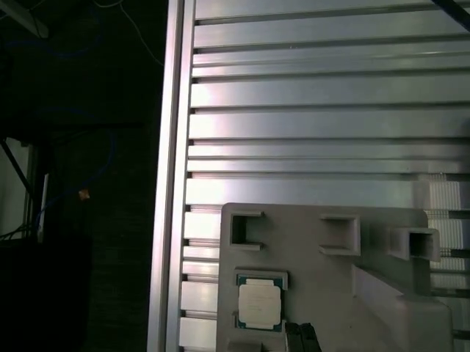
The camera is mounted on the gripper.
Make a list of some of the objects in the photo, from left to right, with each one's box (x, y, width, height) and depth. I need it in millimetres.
gray plastic fixture: [230, 210, 33, 41], 309 mm
gray plastic fixture: [319, 213, 42, 43], 308 mm
gray plastic fixture: [386, 227, 54, 35], 265 mm

